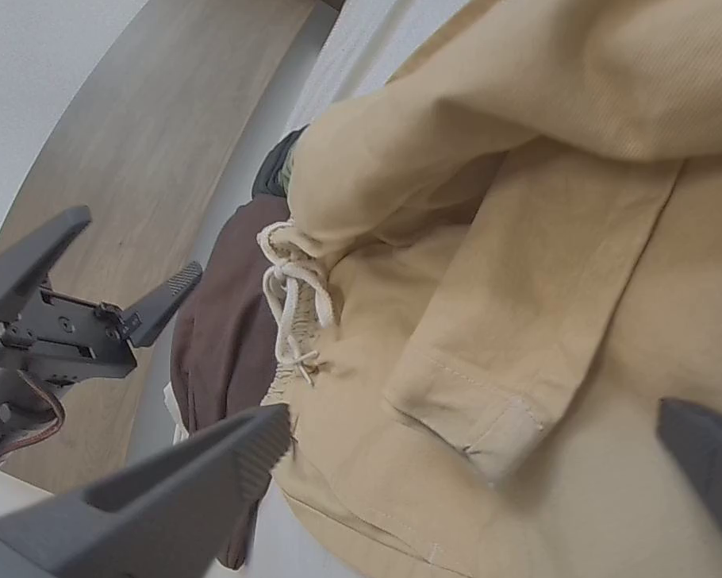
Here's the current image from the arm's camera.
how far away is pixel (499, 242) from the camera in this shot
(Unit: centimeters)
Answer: It's roughly 11.4 cm from the lens.
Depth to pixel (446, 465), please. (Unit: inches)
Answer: Maybe 5.6 in.
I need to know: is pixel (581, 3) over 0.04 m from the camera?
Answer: yes
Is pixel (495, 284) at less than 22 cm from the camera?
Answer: yes
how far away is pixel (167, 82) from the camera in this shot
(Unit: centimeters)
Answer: Approximately 88.6 cm.
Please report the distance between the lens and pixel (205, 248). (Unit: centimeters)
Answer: Roughly 91.7 cm from the viewpoint.
